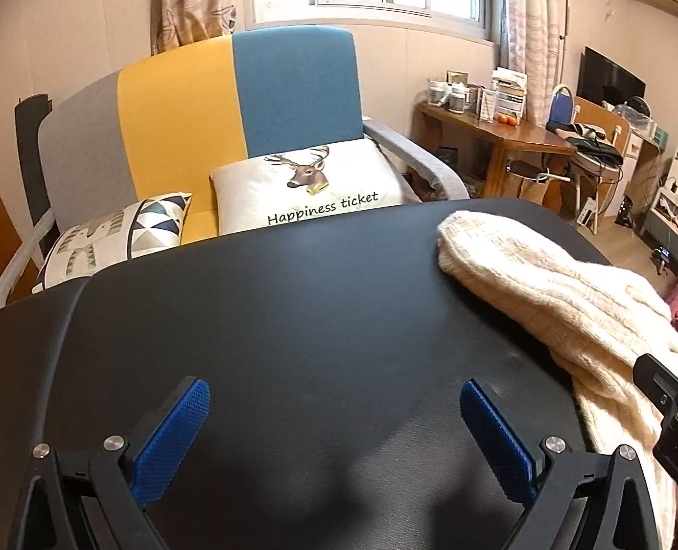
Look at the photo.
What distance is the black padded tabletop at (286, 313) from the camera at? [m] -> 0.322m
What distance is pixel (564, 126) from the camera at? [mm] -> 1125mm
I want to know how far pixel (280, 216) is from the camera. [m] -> 0.683m
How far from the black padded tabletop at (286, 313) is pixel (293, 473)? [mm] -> 170mm
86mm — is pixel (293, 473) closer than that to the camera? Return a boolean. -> false
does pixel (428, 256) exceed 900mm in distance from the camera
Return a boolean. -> false
